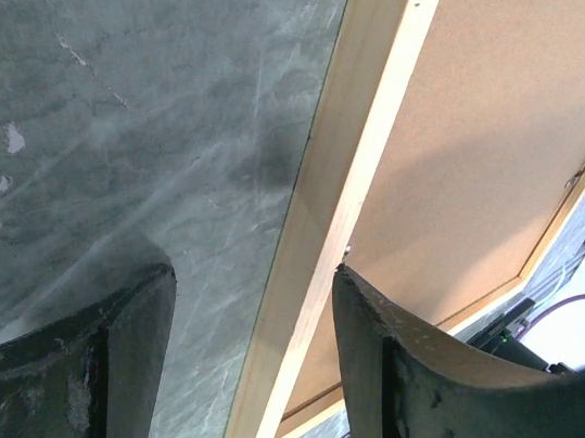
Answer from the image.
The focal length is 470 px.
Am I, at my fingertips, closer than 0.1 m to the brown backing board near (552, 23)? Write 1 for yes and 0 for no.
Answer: 0
